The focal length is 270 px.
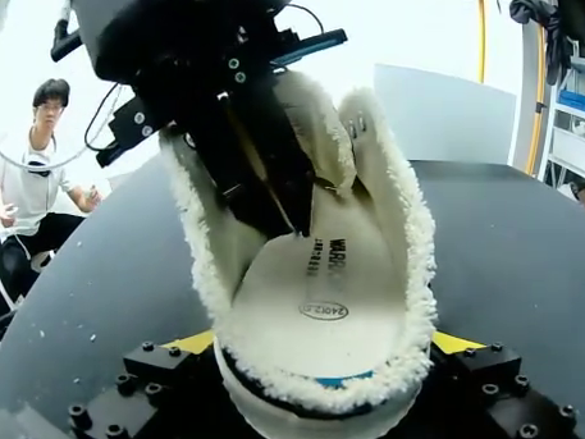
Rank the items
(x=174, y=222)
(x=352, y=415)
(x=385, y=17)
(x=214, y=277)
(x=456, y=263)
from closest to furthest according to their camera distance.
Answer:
(x=352, y=415)
(x=214, y=277)
(x=456, y=263)
(x=174, y=222)
(x=385, y=17)

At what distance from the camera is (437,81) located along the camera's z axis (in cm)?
31.0

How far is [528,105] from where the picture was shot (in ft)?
4.33

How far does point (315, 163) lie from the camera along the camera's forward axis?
14.6 cm

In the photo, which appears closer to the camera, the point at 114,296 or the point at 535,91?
the point at 114,296

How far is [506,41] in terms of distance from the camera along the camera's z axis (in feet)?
3.99

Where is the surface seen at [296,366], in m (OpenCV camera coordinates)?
(0.000, 0.041, 0.068)

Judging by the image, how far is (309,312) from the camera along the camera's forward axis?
0.09 m

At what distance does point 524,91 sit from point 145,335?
2405 millimetres

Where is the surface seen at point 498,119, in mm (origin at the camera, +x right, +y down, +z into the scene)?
(346, -184, 339)

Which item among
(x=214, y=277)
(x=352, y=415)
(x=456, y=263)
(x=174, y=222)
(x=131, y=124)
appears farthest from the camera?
(x=174, y=222)

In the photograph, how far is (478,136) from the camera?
35.4 centimetres

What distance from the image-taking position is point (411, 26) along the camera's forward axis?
1.18 meters

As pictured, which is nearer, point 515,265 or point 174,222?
point 515,265

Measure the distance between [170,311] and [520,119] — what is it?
7.715ft

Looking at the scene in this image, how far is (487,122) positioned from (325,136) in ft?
1.27

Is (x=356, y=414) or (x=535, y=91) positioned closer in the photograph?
(x=356, y=414)

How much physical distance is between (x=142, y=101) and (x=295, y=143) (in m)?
0.08

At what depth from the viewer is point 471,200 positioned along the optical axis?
239 mm

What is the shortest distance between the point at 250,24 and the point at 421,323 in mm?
134

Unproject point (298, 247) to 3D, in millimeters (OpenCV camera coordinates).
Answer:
(3, 14, 134)

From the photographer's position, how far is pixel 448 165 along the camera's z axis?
34.9 centimetres

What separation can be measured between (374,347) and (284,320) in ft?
0.10
